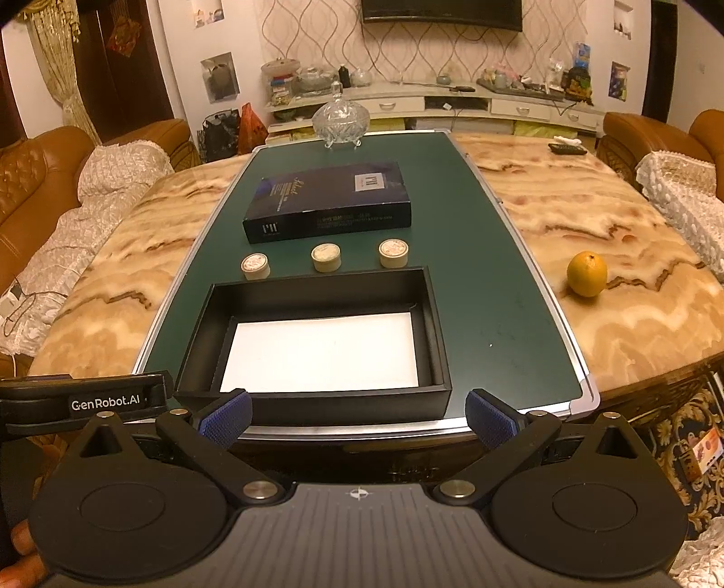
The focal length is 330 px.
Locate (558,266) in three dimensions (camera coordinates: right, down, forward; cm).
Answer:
(30.9, -7.0, 45.7)

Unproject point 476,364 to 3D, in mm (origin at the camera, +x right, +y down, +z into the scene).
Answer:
(128, 58, 351)

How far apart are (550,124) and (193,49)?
99.01 inches

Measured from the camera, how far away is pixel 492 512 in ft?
0.16

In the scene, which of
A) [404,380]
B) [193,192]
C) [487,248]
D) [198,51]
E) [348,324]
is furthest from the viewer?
[198,51]

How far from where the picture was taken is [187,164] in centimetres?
150.5

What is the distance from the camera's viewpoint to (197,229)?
2.067 ft

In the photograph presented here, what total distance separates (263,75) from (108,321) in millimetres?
2092

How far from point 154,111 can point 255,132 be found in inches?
36.81

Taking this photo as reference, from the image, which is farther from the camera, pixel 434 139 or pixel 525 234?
pixel 434 139

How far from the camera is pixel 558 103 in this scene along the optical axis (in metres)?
1.68

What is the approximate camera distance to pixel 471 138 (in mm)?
839

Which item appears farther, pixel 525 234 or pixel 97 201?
pixel 97 201

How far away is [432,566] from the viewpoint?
3.8cm

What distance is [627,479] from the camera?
4.7 cm

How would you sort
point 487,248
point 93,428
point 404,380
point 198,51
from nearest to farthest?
point 93,428 < point 404,380 < point 487,248 < point 198,51

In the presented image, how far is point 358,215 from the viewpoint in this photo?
51.0cm

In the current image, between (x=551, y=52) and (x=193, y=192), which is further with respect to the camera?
(x=551, y=52)

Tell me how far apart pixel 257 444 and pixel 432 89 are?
7.280 ft

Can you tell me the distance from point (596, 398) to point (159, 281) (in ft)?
2.21

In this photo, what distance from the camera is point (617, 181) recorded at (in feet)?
2.18

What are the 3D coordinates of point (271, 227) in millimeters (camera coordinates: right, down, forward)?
(-140, -134, 520)

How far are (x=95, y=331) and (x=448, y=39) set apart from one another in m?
2.48
